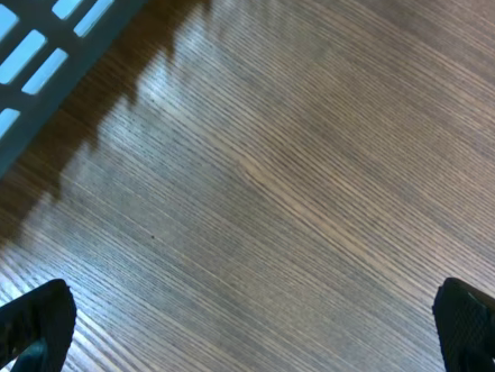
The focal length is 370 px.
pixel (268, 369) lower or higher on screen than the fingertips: lower
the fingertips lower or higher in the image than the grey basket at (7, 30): lower
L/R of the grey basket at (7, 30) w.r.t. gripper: left
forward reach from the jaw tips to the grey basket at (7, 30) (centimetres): 7.3
